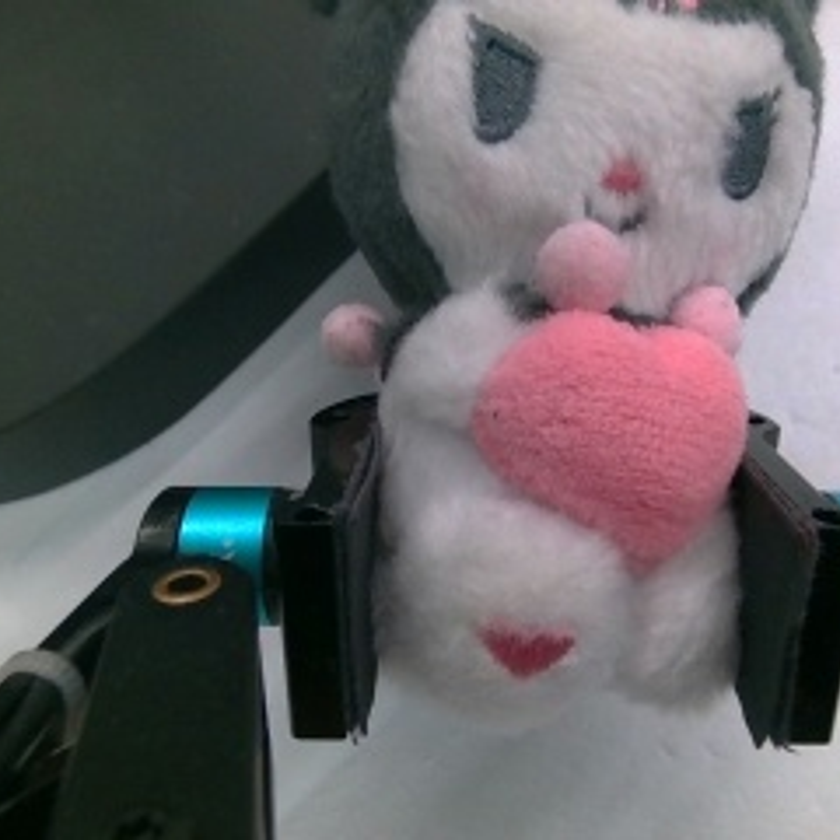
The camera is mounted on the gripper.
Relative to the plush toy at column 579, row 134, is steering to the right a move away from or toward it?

toward

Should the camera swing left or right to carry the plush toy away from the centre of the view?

left

